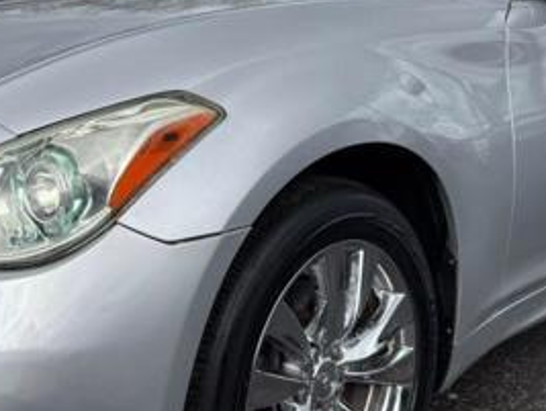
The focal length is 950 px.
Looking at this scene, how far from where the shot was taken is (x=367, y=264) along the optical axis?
1881 mm

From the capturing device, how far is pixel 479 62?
7.05 ft

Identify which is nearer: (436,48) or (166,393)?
(166,393)

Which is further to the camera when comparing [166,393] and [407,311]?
[407,311]

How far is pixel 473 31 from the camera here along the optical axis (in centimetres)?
218

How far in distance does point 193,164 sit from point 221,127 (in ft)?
0.29

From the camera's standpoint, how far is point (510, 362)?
3060mm

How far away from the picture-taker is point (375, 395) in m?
1.98

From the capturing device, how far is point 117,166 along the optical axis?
144 centimetres

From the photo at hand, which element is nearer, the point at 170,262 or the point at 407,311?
the point at 170,262

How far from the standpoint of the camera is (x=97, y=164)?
4.73ft

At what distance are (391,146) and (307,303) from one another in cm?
35

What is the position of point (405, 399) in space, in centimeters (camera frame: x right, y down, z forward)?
(27, 39, 202)

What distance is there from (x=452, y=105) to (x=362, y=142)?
342 mm

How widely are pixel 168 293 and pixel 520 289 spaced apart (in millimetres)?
1218

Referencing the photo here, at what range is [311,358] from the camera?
180 centimetres

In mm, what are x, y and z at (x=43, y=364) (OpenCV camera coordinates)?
(-321, 223, 1323)

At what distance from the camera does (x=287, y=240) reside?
163 cm

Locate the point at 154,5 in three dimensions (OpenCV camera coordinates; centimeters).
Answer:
(-27, -45, 211)

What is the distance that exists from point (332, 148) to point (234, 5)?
46 centimetres

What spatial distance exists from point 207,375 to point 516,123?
1053 mm
